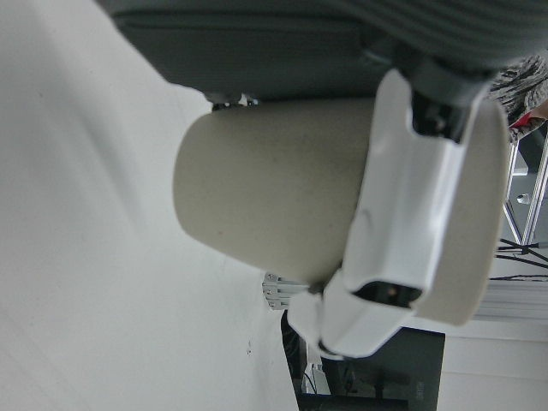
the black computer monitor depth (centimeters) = 103
